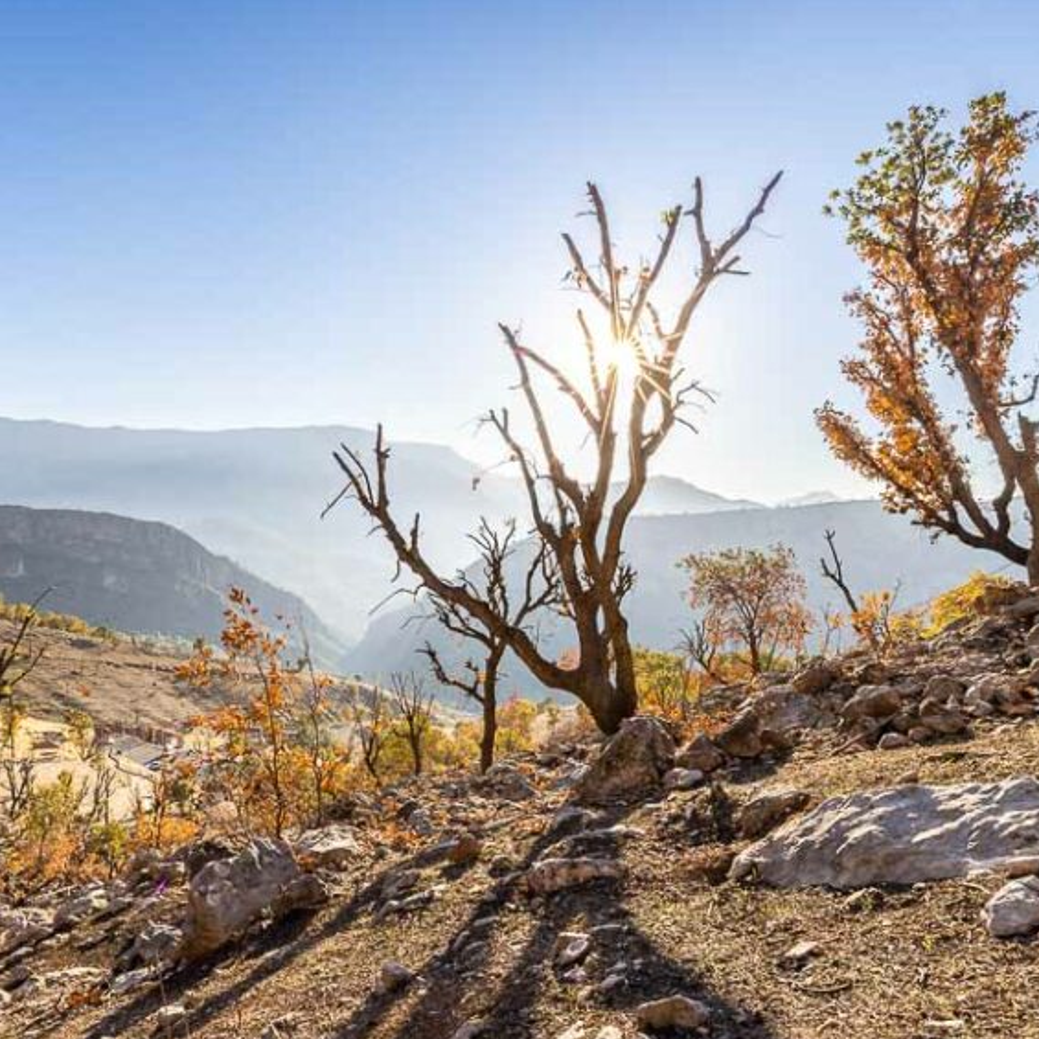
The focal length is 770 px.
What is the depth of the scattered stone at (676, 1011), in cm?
348.0
